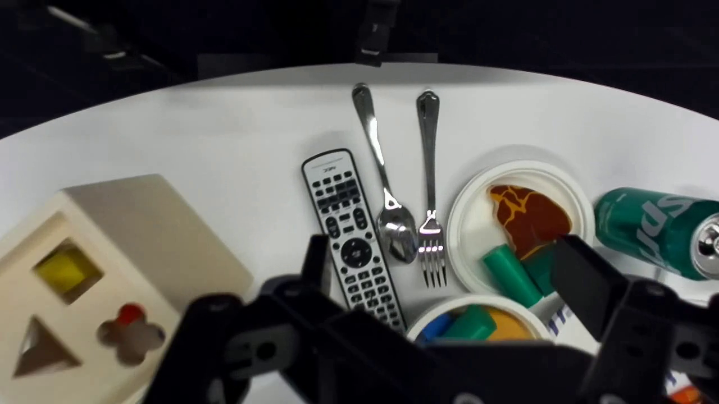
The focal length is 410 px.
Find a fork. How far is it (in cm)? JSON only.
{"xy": [430, 251], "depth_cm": 42.5}
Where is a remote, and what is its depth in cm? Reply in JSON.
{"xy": [335, 189], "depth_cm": 39.1}
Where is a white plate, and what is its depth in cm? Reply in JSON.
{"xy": [475, 233], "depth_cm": 42.5}
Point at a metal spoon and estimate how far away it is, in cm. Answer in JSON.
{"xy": [395, 220], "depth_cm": 41.9}
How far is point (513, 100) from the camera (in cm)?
41.3
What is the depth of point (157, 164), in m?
0.400
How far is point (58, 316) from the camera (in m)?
0.279
